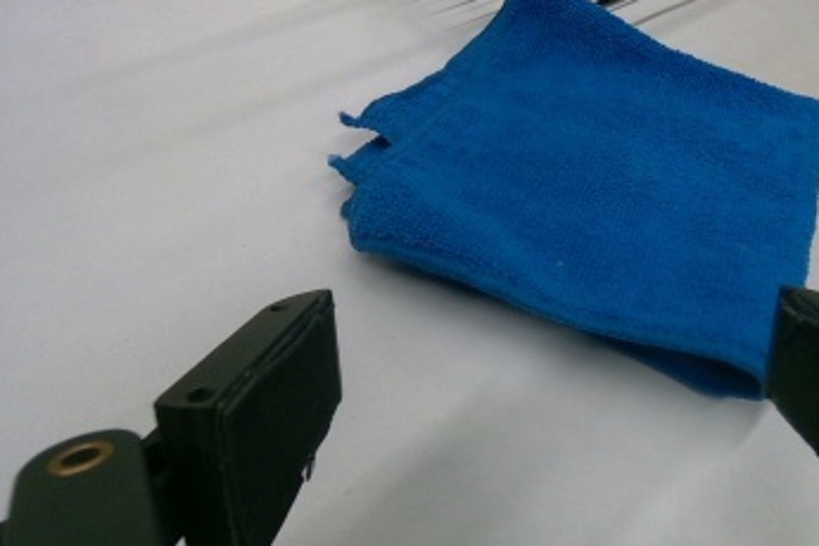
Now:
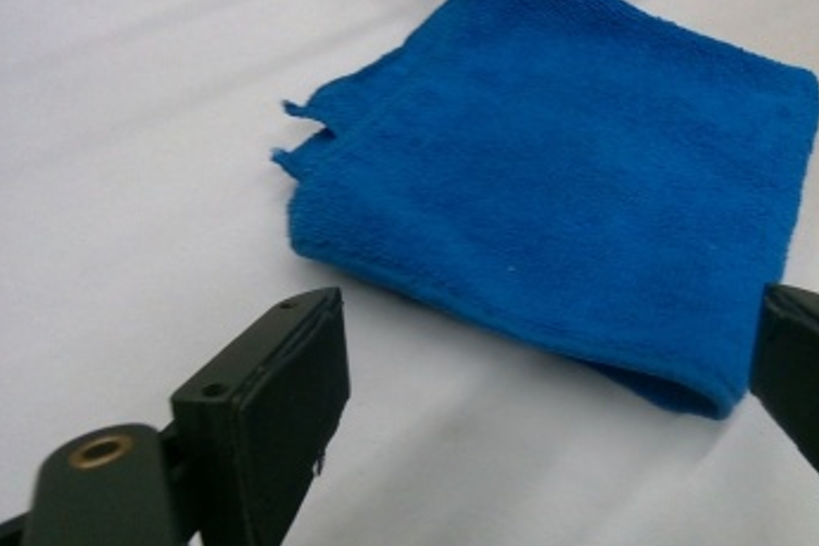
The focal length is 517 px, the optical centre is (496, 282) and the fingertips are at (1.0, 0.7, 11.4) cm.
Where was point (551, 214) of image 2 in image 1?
[593, 218]
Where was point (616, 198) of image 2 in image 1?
[650, 205]
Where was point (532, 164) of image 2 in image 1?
[572, 174]
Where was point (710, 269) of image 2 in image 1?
[744, 266]
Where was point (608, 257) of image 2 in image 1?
[648, 255]
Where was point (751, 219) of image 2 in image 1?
[775, 224]
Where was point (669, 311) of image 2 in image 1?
[709, 301]
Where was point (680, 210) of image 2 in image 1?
[710, 216]
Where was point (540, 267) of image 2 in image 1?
[586, 262]
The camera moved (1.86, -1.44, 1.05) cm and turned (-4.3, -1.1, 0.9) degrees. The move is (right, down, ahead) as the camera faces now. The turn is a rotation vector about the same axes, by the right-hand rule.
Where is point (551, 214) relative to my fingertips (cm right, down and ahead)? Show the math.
Same point in image 1: (593, 218)
Lens distortion: small
With the camera's turn undone = (593, 218) rotated by (4.3, 1.1, -0.9) degrees = (603, 176)
Disparity in x = 603 - 551 = 52 px
Pixels from centre = 603 - 496 = 107 px
Depth = (focal length * move right - pixels from centre * move ahead) / disparity = (517 * 1.86 - 107 * 1.05) / 52 = (961.62 - 112.35) / 52 = 849.27 / 52 = 16.3 cm
Right of the camera = (x - centre x) * depth / focal length = (551 - 496) * 16.3 / 517 = 1.7 cm
Down from the camera = (y - centre y) * depth / focal length = (214 - 282) * 16.3 / 517 = -2.1 cm
Offset = (right, down, depth) - fingertips = (1.7, -2.1, 16.3) - (1.0, 0.7, 11.4) = (0.7, -2.8, 4.9) cm
Would the fingertips close on that exact spot? no
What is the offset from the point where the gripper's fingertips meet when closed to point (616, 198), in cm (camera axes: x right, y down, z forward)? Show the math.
Same point in image 1: (650, 205)
Lens distortion: small
With the camera's turn undone = (650, 205) rotated by (4.3, 1.1, -0.9) degrees = (662, 162)
Disparity in x = 662 - 616 = 46 px
Pixels from centre = 662 - 496 = 166 px
Depth = (focal length * move right - pixels from centre * move ahead) / disparity = (517 * 1.86 - 166 * 1.05) / 46 = (961.62 - 174.3) / 46 = 787.32 / 46 = 17.1 cm
Right of the camera = (x - centre x) * depth / focal length = (616 - 496) * 17.1 / 517 = 4.0 cm
Down from the camera = (y - centre y) * depth / focal length = (198 - 282) * 17.1 / 517 = -2.8 cm
Offset = (right, down, depth) - fingertips = (4.0, -2.8, 17.1) - (1.0, 0.7, 11.4) = (3.0, -3.5, 5.7) cm
Would the fingertips close on that exact spot? no
